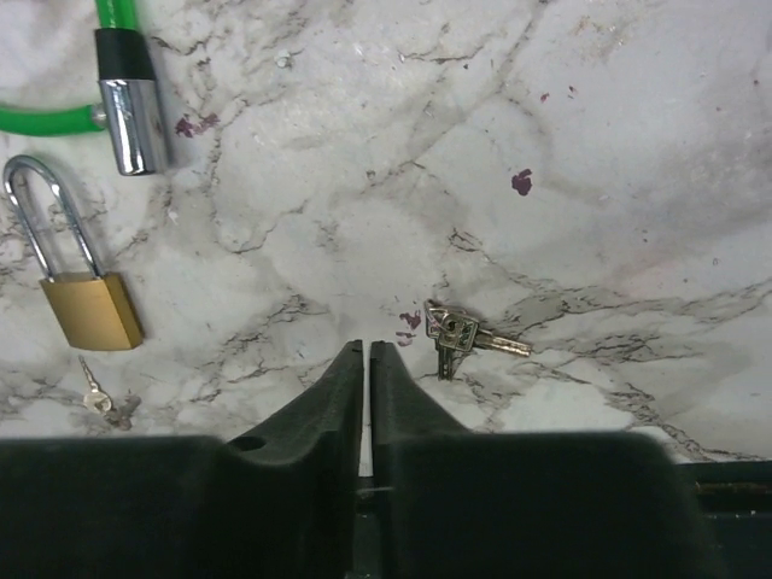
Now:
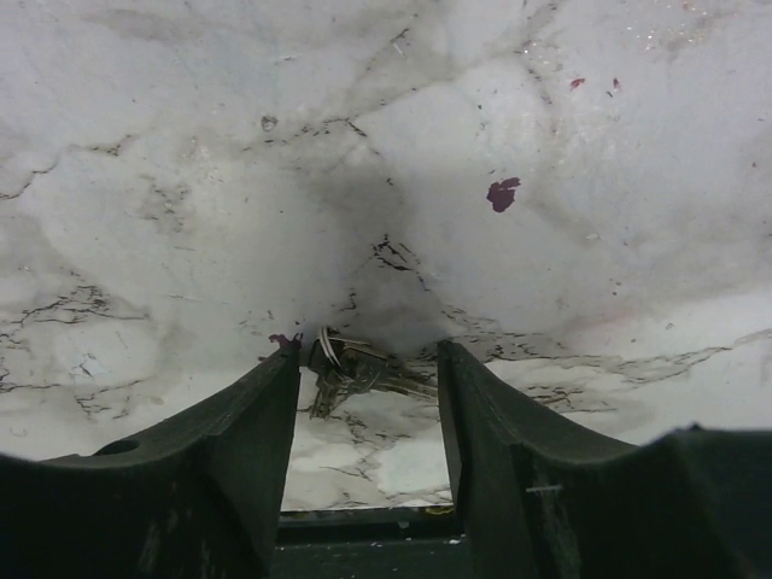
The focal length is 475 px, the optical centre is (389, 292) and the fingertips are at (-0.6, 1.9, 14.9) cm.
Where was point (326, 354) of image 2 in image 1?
[433, 324]
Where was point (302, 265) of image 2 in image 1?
[408, 260]
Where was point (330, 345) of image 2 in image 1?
[438, 316]
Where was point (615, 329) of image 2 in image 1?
[662, 272]
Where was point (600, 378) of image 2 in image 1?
[670, 321]
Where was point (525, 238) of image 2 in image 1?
[550, 210]
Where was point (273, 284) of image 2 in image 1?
[394, 276]
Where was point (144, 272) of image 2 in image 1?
[323, 280]
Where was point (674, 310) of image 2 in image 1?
[713, 245]
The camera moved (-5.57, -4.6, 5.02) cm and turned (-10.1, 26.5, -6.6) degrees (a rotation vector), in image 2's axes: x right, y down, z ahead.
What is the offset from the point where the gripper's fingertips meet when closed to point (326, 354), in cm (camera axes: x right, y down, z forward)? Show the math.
Match in image 1: (433, 324)
Lens distortion: small
Corrected for the turn = (433, 324) rotated by (10.1, -26.5, 6.6) degrees = (205, 230)
Disparity in y = 230 - 354 = -124 px
Pixels from centre = 230 - 292 = -62 px
Depth = (focal length * move down - pixels from centre * move ahead) / disparity = (475 * (-4.6) - (-62) * 5.02) / (-124) = (-2185 - (-311.24)) / (-124) = -1873.76 / (-124) = 15.1 cm
Right of the camera = (x - centre x) * depth / focal length = (326 - 389) * 15.1 / 475 = -2.0 cm
Down from the camera = (y - centre y) * depth / focal length = (354 - 292) * 15.1 / 475 = 2.0 cm
From the fingertips = (right, down, depth) - fingertips = (-2.0, 2.0, 15.1) - (-0.6, 1.9, 14.9) = (-1.4, 0.1, 0.2) cm
Between the fingers? yes
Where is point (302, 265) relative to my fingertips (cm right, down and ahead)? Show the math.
Match in image 1: (408, 260)
Lens distortion: small
Corrected for the turn = (408, 260) rotated by (10.1, -26.5, 6.6) degrees = (182, 154)
Disparity in x = 182 - 302 = -120 px
Pixels from centre = 182 - 389 = -207 px
Depth = (focal length * move right - pixels from centre * move ahead) / disparity = (475 * (-5.57) - (-207) * 5.02) / (-120) = (-2645.75 - (-1039.14)) / (-120) = -1606.61 / (-120) = 13.4 cm
Right of the camera = (x - centre x) * depth / focal length = (302 - 389) * 13.4 / 475 = -2.5 cm
Down from the camera = (y - centre y) * depth / focal length = (265 - 292) * 13.4 / 475 = -0.8 cm
From the fingertips = (right, down, depth) - fingertips = (-2.5, -0.8, 13.4) - (-0.6, 1.9, 14.9) = (-1.9, -2.7, -1.5) cm
Between the fingers? no
